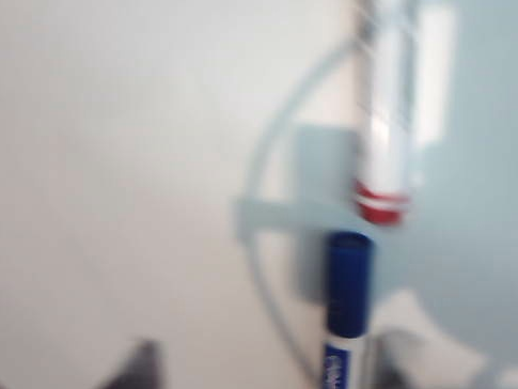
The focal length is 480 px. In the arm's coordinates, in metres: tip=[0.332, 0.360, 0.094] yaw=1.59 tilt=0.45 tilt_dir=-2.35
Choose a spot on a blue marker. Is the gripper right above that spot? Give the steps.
Blue marker: at (349, 249)
Going straight down, the gripper lands at: (350, 225)
Offset right in the picture ≈ 0.002 m
Offset up in the picture ≈ -0.005 m
Picture right, in the arm's axes = (cos(yaw), sin(yaw)) = (cos(1.59), sin(1.59)) = (-0.019, 1.000)
Picture up, in the arm's axes = (-sin(yaw), cos(yaw)) = (-1.000, -0.019)
Move = offset right × picture right + offset up × picture up = 0.002 × (-0.019, 1.000) + (-0.005) × (-1.000, -0.019) = (0.005, 0.002) m
Goal = tip + move = (0.332, 0.360) + (0.005, 0.002) = (0.337, 0.362) m
Length of the move = √(0.005² + 0.002²) = 0.005 m
Lined up (within 0.02 m)? 0.005 < 0.02, so yes
